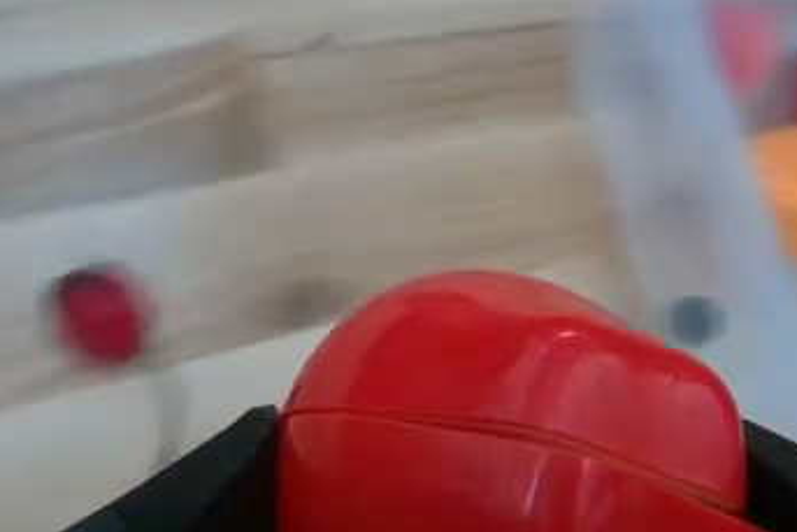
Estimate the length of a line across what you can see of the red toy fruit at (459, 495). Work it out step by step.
Actual span ≈ 5.2 cm
Edge pixels: (279, 495), (744, 495)
Span in the image = 744 − 279 = 465 px
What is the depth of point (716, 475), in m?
0.08
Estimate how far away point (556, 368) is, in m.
0.08
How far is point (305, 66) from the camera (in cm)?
20.9
